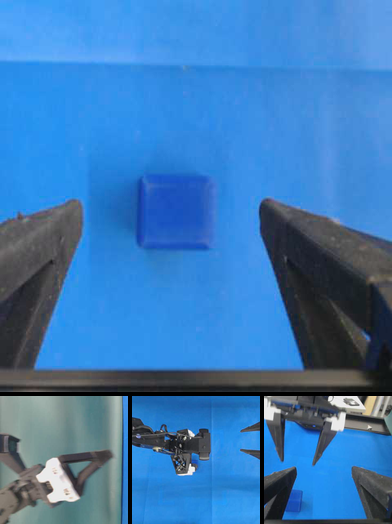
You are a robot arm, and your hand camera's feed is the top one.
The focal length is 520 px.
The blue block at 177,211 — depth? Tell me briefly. Around 26.3 centimetres.
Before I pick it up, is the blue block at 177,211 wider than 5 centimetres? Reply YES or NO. NO
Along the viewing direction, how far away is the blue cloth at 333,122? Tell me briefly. Close to 30.3 centimetres.
